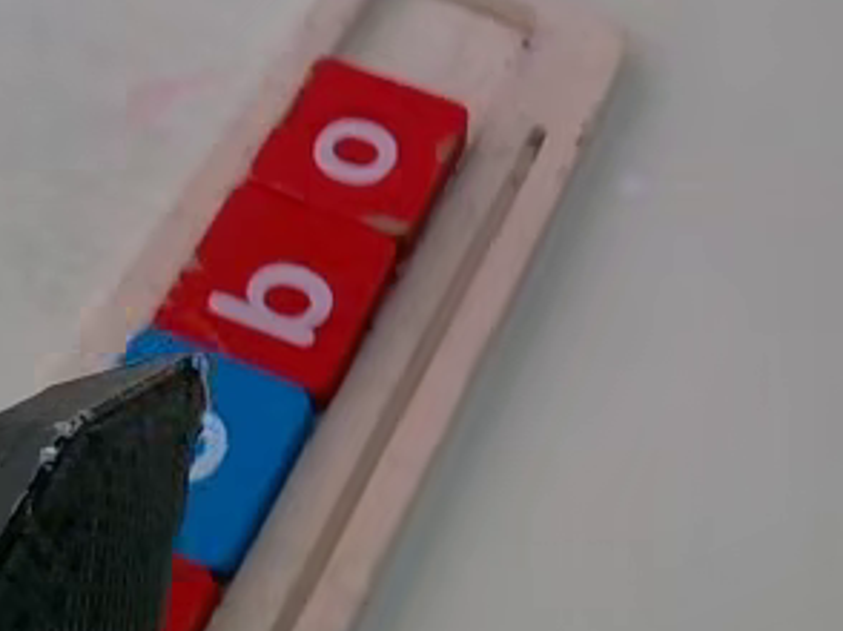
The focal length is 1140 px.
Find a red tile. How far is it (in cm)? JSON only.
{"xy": [368, 147], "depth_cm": 20.1}
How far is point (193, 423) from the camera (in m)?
0.10
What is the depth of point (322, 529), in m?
0.17
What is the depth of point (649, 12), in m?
0.23
